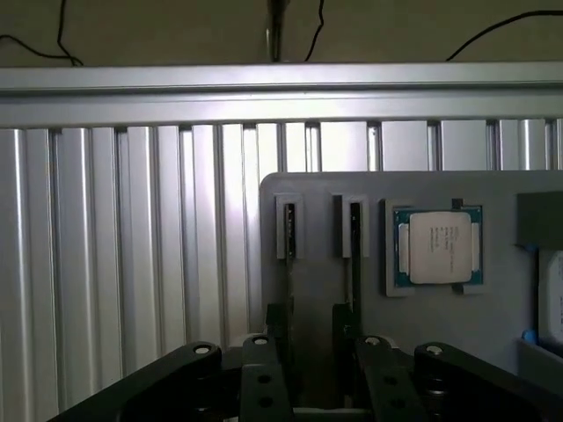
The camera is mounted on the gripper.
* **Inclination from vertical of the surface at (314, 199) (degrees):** 89
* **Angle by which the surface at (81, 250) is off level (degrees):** 0
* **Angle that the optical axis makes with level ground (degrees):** 88
